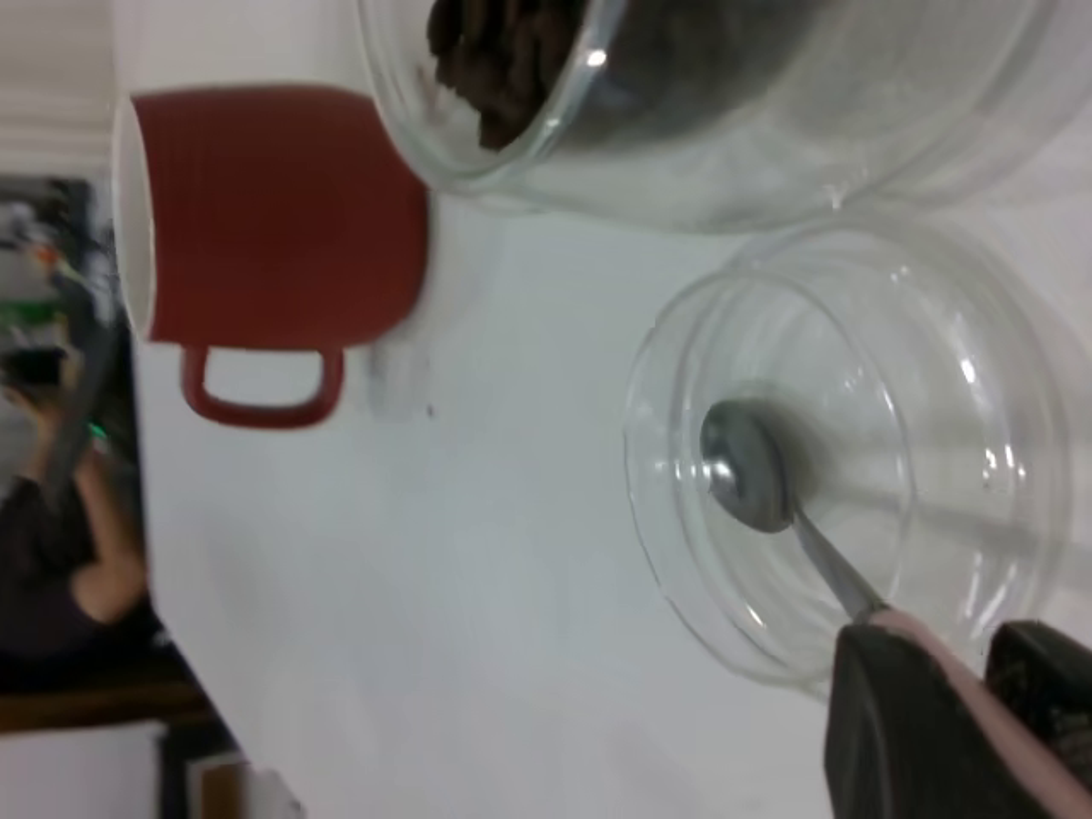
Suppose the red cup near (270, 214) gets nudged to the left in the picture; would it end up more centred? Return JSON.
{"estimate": "no"}
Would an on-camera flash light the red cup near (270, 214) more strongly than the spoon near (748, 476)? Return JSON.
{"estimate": "no"}
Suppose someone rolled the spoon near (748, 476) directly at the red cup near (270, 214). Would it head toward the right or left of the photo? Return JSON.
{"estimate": "left"}
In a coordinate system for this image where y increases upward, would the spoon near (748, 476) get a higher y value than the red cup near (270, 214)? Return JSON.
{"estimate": "no"}
